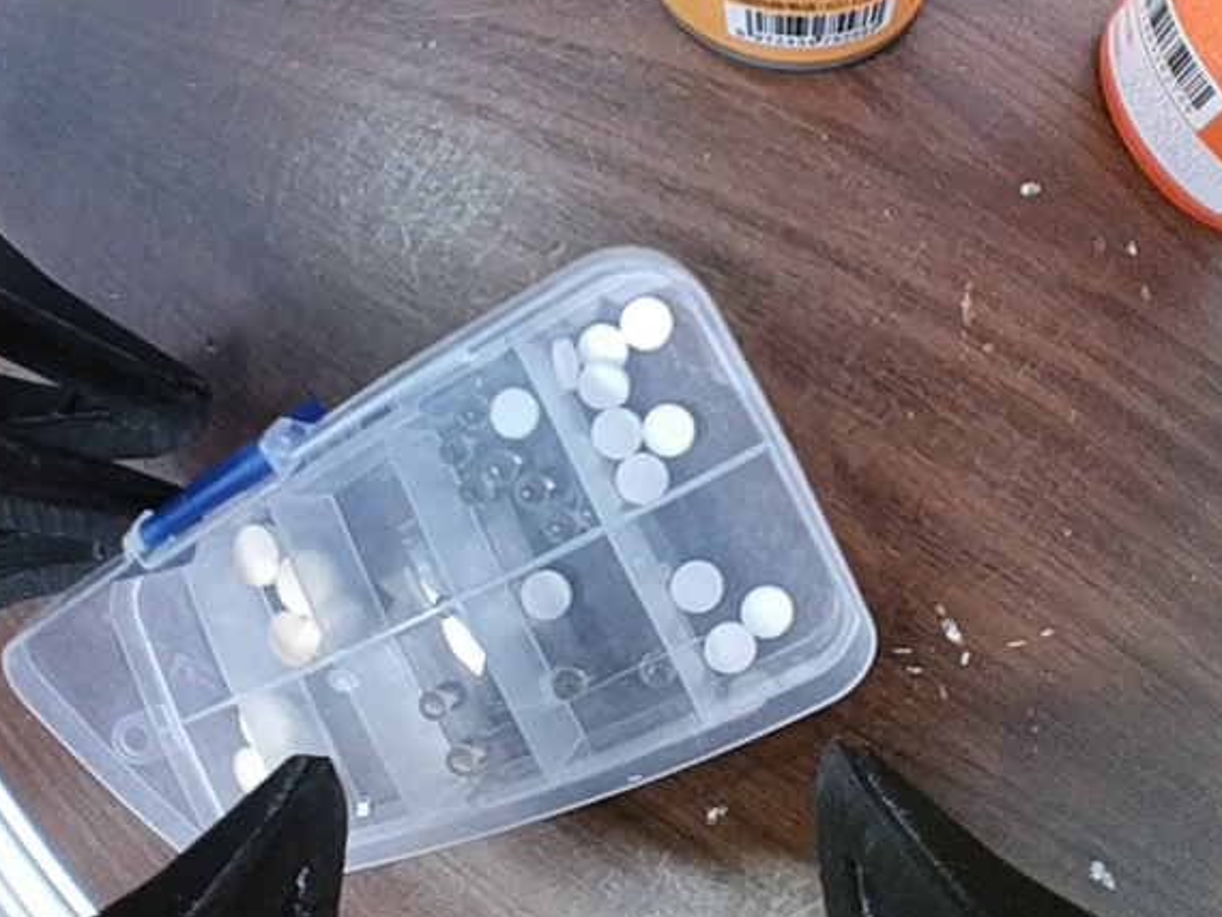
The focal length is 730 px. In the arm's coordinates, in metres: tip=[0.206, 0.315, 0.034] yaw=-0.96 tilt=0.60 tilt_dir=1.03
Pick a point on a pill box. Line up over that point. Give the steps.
Pill box: at (497, 664)
Spot straight below the gripper: (603, 762)
Gap right in the picture ≈ -0.017 m
Gap up in the picture ≈ 0.016 m
Picture right, in the arm's axes = (cos(yaw), sin(yaw)) = (cos(-0.96), sin(-0.96)) = (0.574, -0.819)
Picture up, in the arm's axes = (-sin(yaw), cos(yaw)) = (0.819, 0.574)
Move = gap right × picture right + gap up × picture up = -0.017 × (0.574, -0.819) + 0.016 × (0.819, 0.574) = (0.003, 0.023) m
Target = tip + move = (0.206, 0.315) + (0.003, 0.023) = (0.209, 0.338) m
Distance to move = √(0.003² + 0.023²) = 0.023 m
Already lined up (within 0.02 m)? 0.023 ≥ 0.02, so no
